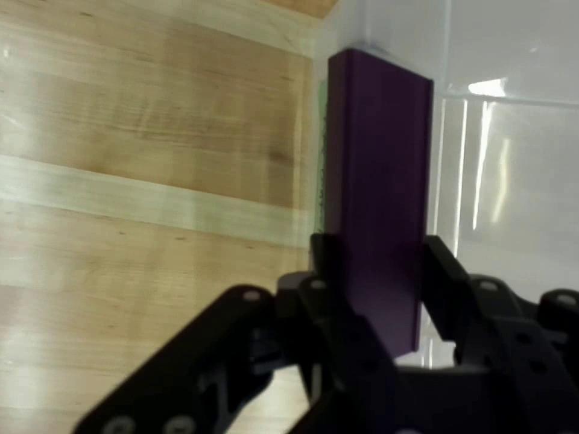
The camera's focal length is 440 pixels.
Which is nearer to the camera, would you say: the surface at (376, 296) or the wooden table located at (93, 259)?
surface at (376, 296)
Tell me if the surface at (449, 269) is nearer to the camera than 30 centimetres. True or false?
True
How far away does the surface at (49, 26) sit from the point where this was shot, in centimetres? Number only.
26.6
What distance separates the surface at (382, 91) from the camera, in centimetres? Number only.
15.2
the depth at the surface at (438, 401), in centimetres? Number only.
8.5
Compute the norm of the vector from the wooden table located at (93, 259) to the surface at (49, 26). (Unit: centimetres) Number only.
14.4
